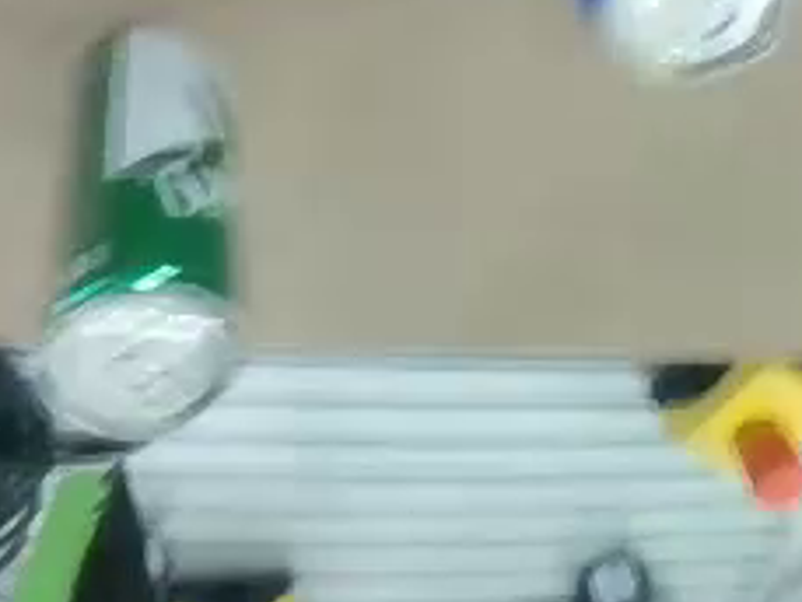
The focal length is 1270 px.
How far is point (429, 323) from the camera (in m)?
0.50
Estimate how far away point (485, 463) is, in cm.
75.1
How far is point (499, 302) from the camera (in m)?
0.50
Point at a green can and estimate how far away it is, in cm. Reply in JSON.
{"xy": [138, 355], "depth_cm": 31.3}
